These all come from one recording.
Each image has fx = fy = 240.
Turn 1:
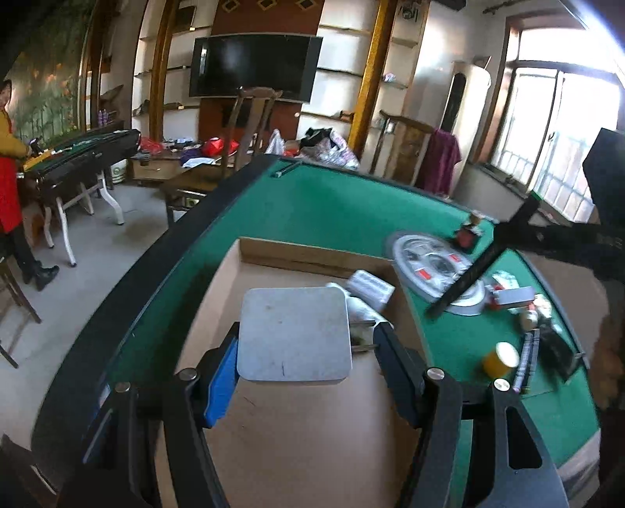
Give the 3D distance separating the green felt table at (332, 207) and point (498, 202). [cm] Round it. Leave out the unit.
164
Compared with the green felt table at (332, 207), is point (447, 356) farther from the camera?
no
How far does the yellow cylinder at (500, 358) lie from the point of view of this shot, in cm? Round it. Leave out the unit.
20
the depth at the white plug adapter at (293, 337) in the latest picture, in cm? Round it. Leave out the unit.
10
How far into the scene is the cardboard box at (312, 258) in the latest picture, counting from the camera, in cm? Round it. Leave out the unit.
30
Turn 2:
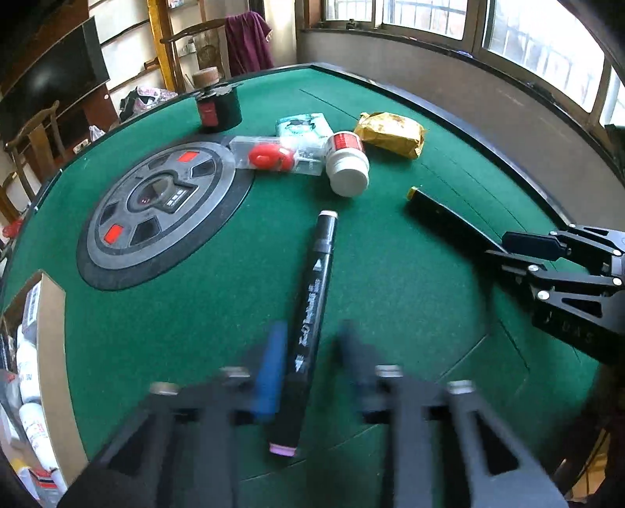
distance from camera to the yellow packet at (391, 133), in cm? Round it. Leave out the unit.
20
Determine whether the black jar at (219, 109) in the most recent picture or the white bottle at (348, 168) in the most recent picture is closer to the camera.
white bottle
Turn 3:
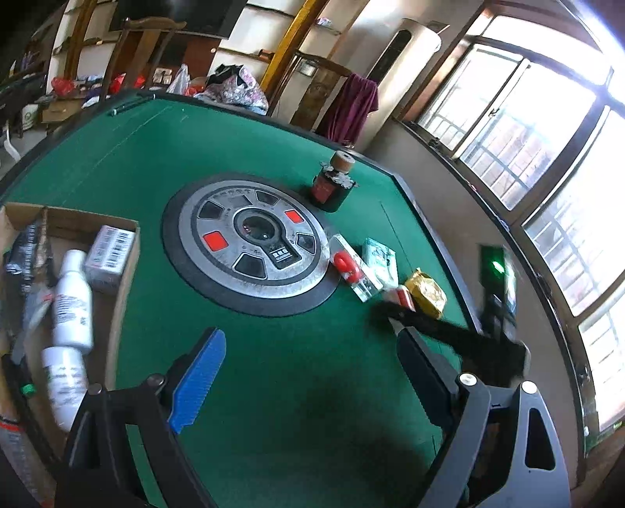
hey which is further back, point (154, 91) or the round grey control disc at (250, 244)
point (154, 91)
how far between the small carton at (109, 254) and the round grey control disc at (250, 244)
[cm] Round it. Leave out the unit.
15
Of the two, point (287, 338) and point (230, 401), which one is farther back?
point (287, 338)
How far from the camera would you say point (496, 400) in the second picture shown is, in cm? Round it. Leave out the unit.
10
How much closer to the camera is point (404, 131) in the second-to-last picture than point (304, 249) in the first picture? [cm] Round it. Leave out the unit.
9
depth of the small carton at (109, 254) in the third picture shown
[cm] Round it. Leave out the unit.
14
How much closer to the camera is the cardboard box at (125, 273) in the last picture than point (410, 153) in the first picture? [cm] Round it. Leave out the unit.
107
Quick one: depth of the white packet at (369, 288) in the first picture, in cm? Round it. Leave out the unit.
25
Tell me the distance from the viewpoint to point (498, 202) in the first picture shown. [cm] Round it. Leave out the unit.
135
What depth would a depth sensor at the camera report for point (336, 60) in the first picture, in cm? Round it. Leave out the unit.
158
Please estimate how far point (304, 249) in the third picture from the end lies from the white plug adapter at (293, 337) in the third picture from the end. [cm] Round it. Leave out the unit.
20
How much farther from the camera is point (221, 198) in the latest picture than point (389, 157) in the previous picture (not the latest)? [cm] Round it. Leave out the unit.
6
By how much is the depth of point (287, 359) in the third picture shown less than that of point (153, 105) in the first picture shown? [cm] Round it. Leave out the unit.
157
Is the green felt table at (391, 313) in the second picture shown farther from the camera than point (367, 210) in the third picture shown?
no
